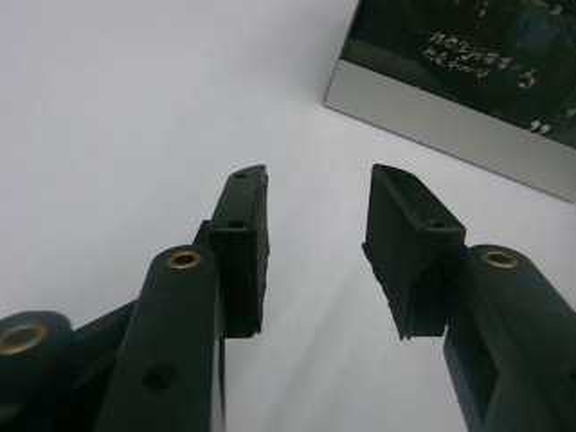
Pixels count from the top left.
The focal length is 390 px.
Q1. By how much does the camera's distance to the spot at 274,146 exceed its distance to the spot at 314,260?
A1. about 0.033 meters

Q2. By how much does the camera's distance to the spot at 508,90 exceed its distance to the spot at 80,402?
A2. about 0.135 meters

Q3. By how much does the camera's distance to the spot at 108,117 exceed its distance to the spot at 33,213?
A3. about 0.035 meters

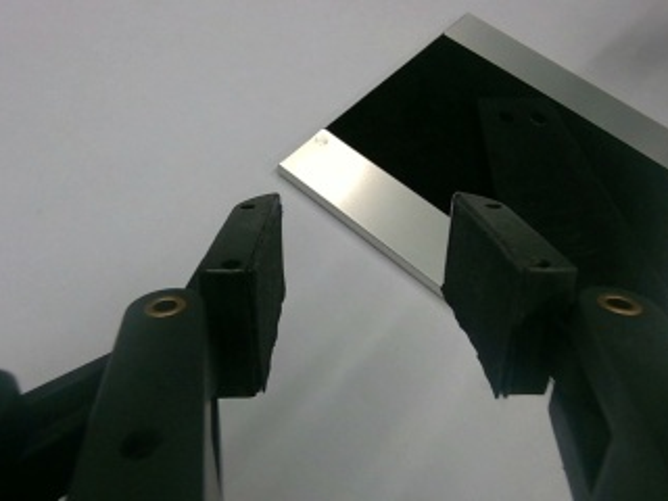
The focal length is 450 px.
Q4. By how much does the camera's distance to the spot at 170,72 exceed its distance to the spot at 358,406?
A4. about 0.065 meters

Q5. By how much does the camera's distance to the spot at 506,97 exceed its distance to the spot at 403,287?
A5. about 0.056 meters

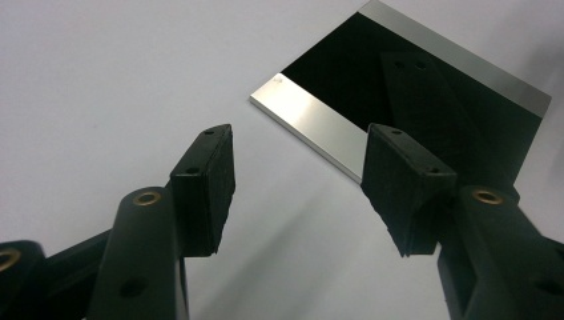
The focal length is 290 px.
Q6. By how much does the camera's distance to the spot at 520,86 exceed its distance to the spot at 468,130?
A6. about 0.037 meters

